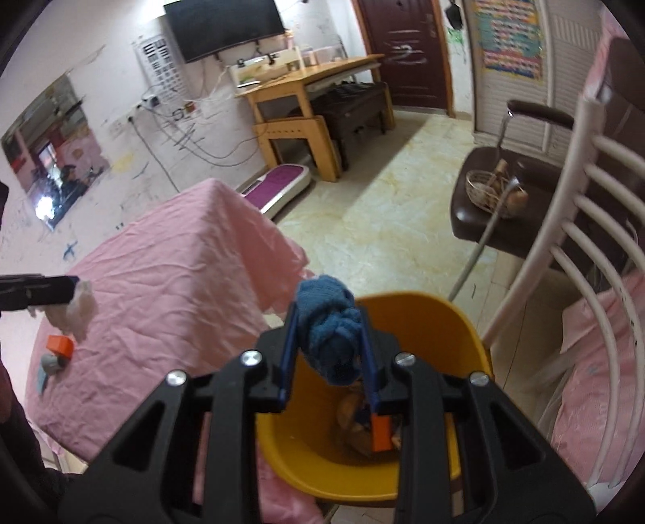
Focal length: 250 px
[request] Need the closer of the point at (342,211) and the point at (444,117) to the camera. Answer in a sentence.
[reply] The point at (342,211) sits closer.
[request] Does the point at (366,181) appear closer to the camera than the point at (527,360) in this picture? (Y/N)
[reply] N
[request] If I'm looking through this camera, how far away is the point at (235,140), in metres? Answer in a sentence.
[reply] I'd say 1.6 m.
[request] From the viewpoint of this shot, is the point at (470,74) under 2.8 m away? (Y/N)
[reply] Y
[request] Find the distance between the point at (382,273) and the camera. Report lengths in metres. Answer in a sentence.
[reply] It's about 1.1 m away.
